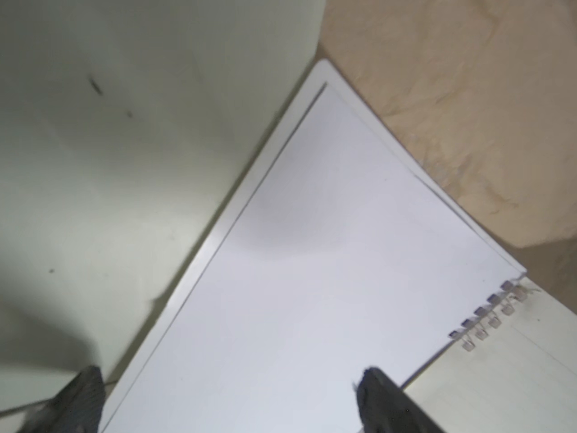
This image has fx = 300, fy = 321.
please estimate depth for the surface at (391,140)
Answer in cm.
11.1
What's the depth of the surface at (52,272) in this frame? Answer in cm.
7.2
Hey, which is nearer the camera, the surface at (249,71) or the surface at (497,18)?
surface at (249,71)
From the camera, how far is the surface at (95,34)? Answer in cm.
5.4
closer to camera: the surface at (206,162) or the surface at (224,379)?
surface at (206,162)
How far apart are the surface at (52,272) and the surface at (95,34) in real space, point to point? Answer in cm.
5.7
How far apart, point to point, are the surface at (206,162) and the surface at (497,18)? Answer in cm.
10.3
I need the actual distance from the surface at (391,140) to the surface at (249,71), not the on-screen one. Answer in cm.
5.8
